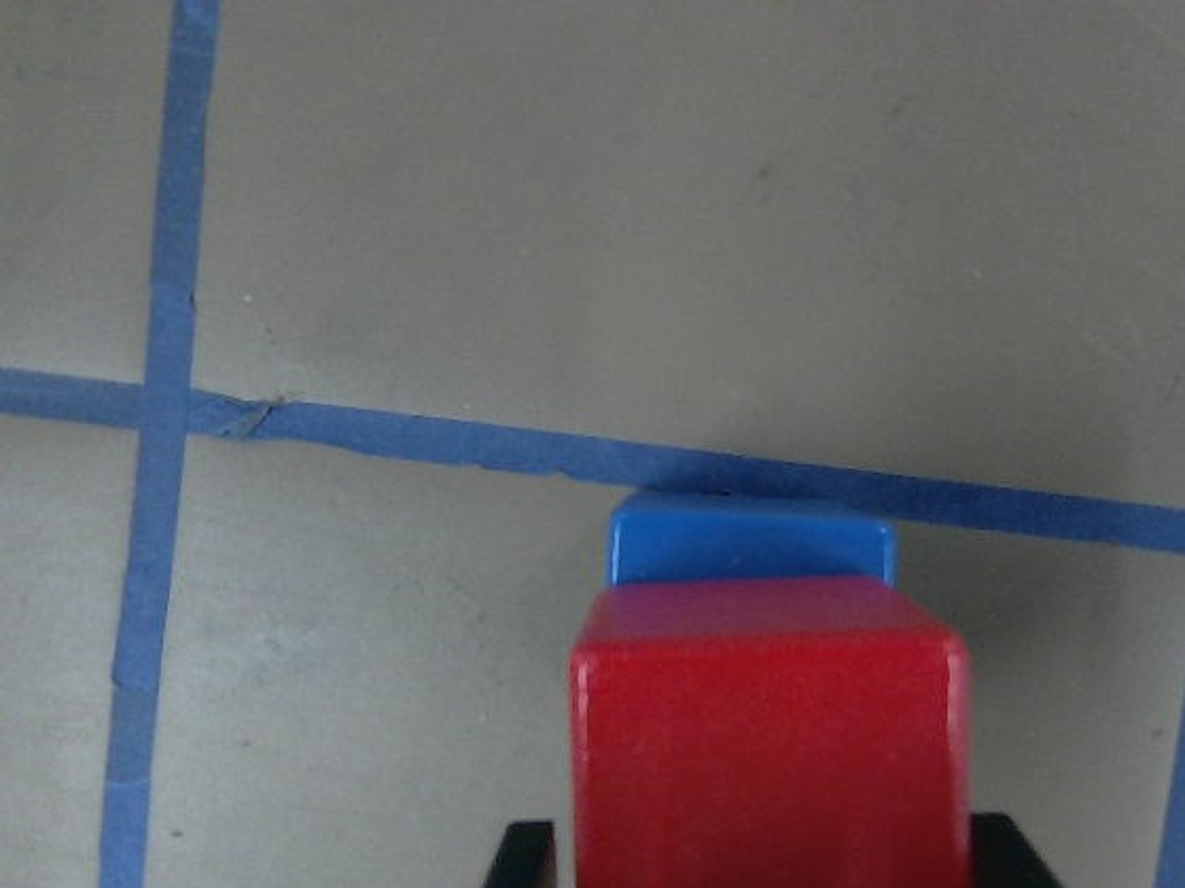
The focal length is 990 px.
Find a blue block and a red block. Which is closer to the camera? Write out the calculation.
Blue block: pixel (670, 539), depth ≈ 17.1 cm
Red block: pixel (774, 846), depth ≈ 12.6 cm
Comparison: 12.6 < 17.1
Answer: red block
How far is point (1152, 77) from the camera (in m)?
0.21
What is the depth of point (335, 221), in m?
0.21
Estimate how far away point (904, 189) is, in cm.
21.4
